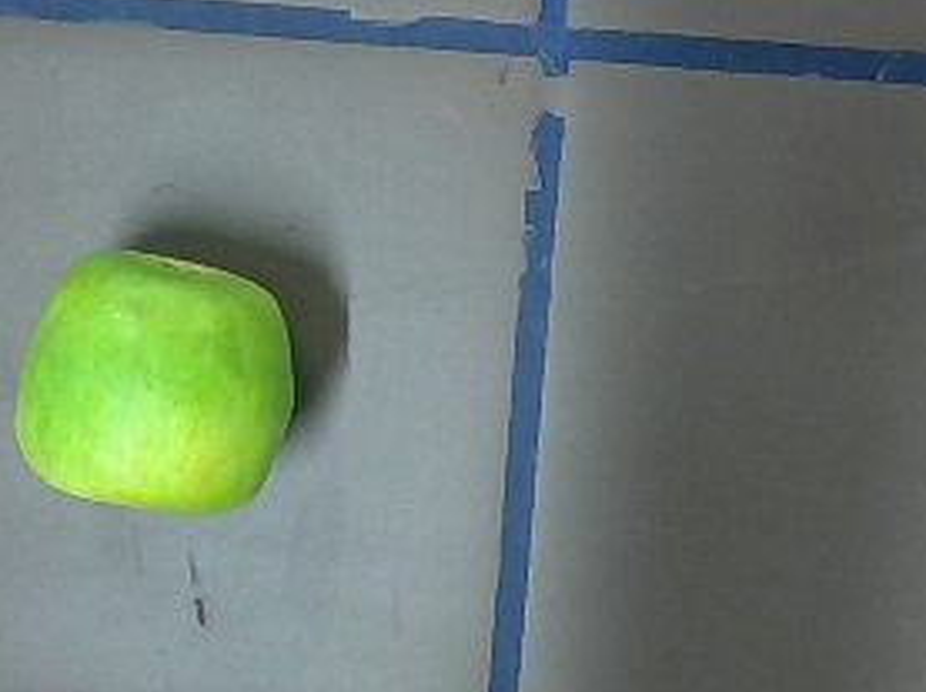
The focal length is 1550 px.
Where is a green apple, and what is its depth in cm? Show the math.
Pixel: (155, 402)
Edge pixels: (27, 355), (288, 413)
Span in pixels = sqrt((288 - 27)^2 + (413 - 355)^2) = 267 px
True span ≈ 7.6 cm
Distance from the camera = focal length * true span / span in pixels = 1550 * 7.6 / 267 = 44.1 cm
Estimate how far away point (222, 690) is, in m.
0.522
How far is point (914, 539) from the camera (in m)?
0.507
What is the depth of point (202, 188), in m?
0.494
